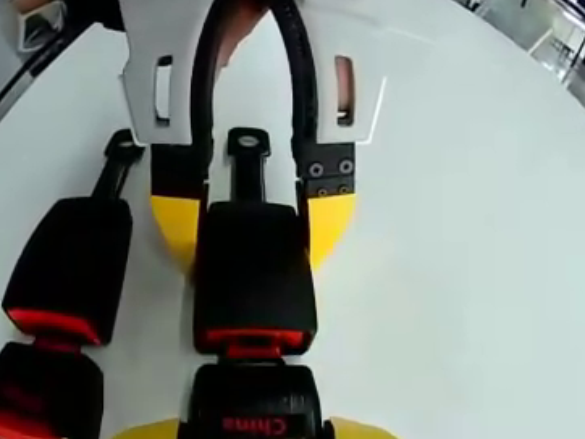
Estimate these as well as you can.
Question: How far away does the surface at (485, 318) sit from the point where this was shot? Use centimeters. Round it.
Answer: The surface at (485, 318) has a depth from the camera of 18 cm.

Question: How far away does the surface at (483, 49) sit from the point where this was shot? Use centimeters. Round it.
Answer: The surface at (483, 49) has a depth from the camera of 58 cm.

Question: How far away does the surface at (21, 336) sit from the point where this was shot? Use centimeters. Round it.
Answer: The surface at (21, 336) has a depth from the camera of 12 cm.

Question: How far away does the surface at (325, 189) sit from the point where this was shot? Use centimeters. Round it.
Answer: The surface at (325, 189) has a depth from the camera of 14 cm.

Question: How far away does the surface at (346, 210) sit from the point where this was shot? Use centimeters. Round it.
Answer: The surface at (346, 210) has a depth from the camera of 15 cm.

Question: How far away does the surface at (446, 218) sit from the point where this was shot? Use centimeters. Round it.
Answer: The surface at (446, 218) has a depth from the camera of 23 cm.

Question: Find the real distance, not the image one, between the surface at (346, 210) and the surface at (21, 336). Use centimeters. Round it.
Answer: Straight-line distance, the surface at (346, 210) to the surface at (21, 336): 17 cm.

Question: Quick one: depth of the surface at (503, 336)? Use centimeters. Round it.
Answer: The camera is separated from the surface at (503, 336) by 18 cm.

